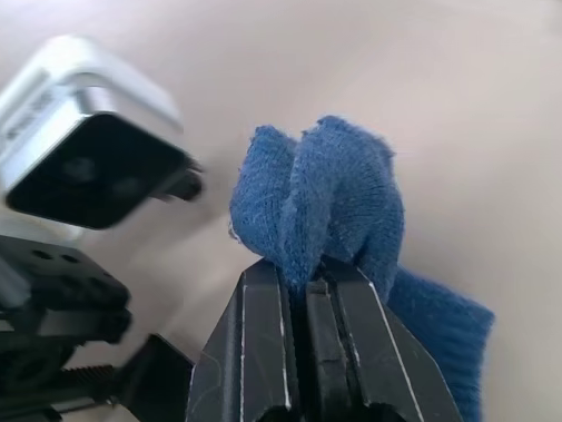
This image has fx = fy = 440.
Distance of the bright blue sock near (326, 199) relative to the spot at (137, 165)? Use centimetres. 6.9 centimetres
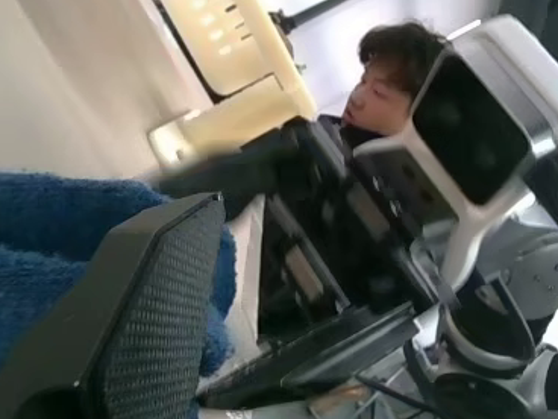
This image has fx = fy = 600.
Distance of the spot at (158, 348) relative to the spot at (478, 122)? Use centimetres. 12.1 centimetres
